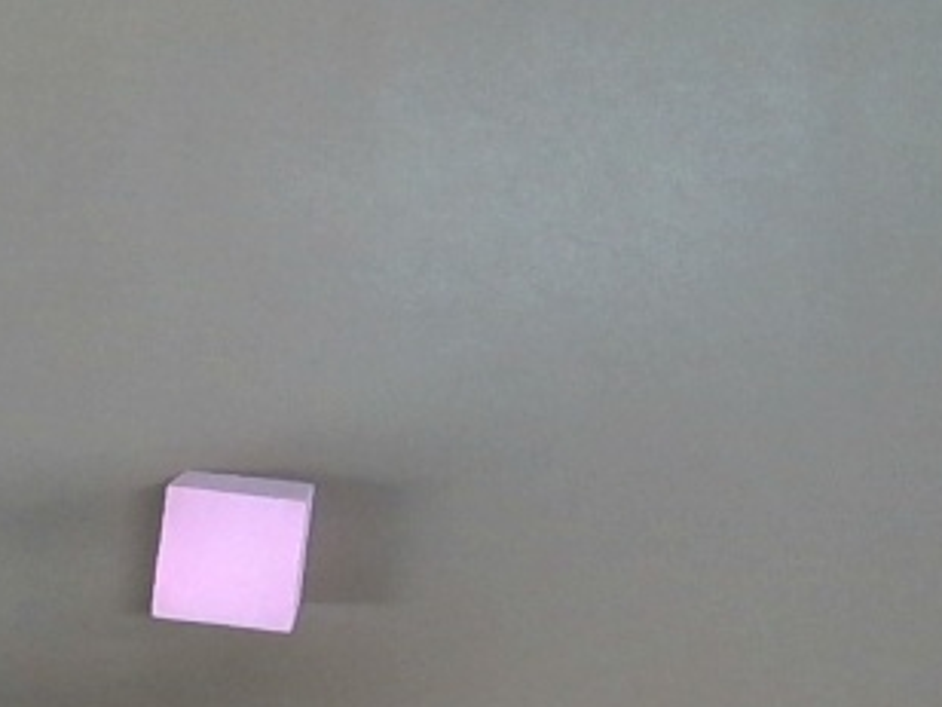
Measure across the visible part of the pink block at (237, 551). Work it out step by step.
Physical size: about 6.4 cm
Opposite edges: (159, 541), (305, 560)
Size in pixels = sqrt((305 - 159)^2 + (560 - 541)^2) = 147 px
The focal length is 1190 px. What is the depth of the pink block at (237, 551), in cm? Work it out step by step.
Distance = focal length * physical size / size in pixels = 1190 * 6.4 / 147 = 51.8 cm
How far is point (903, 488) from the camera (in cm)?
57.0
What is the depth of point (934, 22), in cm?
53.6
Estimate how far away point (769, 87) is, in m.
0.54
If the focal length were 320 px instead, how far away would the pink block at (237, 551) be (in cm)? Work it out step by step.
Distance = focal length * physical size / size in pixels = 320 * 6.4 / 147 = 13.9 cm
